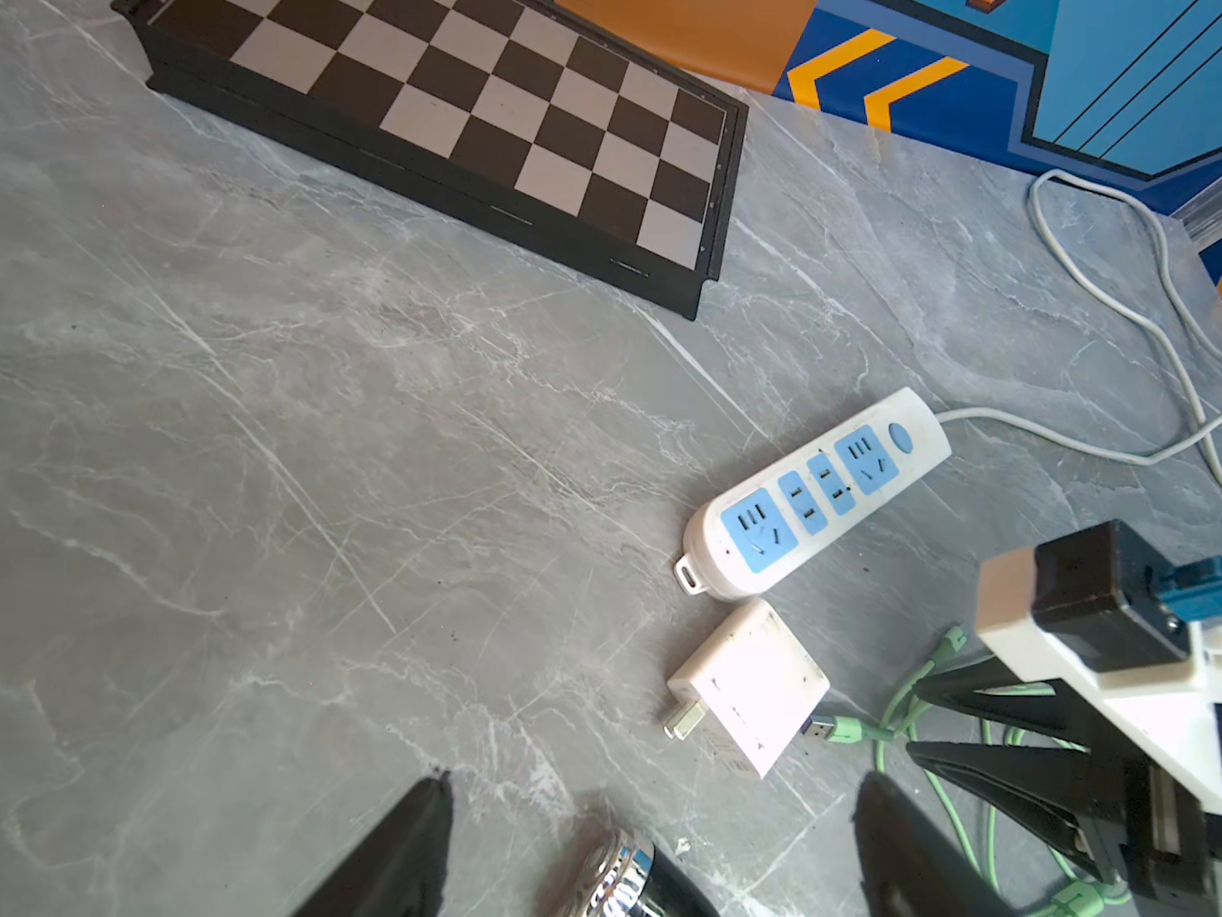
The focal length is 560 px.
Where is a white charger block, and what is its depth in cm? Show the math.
Location: (748, 683)
Opposite edges: (697, 650), (791, 737)
Apparent size = sqrt((791 - 697)^2 + (737 - 650)^2) = 128 px
Actual size: about 5.6 cm
Depth = focal length * actual size / apparent size = 560 * 5.6 / 128 = 24.5 cm
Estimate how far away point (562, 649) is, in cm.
26.4
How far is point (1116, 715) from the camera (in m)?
0.17
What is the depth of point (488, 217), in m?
0.32
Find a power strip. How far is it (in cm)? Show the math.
Location: (748, 541)
Opposite edges: (781, 459), (832, 540)
Apparent size = sqrt((832 - 781)^2 + (540 - 459)^2) = 96 px
Actual size: about 4.9 cm
Depth = focal length * actual size / apparent size = 560 * 4.9 / 96 = 28.6 cm
